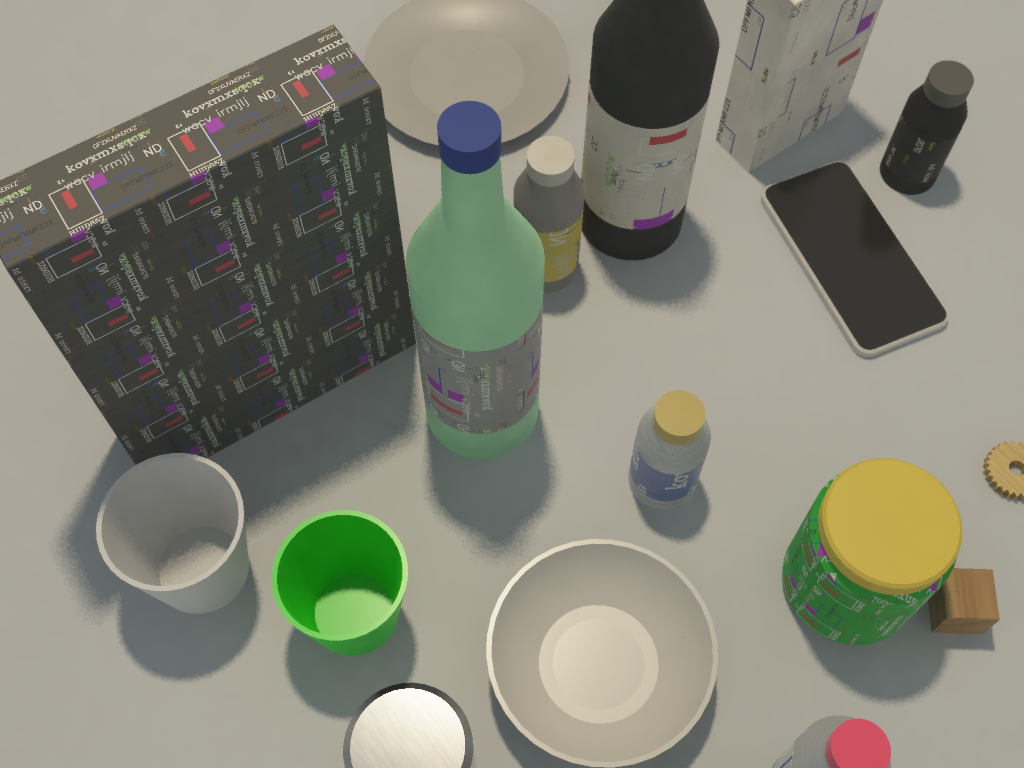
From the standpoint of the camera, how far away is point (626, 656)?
0.784 meters

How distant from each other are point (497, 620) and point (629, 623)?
0.087 m

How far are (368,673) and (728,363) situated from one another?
1.048 feet

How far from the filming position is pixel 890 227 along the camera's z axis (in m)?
0.922

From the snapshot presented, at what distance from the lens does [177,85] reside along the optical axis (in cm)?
99.0

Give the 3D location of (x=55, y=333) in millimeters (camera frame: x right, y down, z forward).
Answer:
(-233, -26, 655)

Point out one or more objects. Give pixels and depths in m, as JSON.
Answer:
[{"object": "bowl", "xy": [602, 653], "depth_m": 0.785}, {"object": "jar", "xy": [871, 551], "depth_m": 0.705}]

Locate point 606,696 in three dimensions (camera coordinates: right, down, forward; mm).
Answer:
(57, 189, 773)

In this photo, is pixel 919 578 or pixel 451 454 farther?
pixel 451 454

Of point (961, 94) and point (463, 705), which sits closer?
point (463, 705)

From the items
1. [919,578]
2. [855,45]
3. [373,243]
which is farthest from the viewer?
[855,45]

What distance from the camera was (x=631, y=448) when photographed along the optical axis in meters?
0.852

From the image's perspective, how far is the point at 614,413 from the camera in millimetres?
863

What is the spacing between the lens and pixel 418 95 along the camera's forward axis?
981mm

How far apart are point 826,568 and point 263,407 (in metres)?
0.369

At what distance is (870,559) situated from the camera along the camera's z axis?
703 mm

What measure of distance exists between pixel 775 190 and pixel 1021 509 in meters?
0.282

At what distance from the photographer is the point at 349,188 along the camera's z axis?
0.699 metres
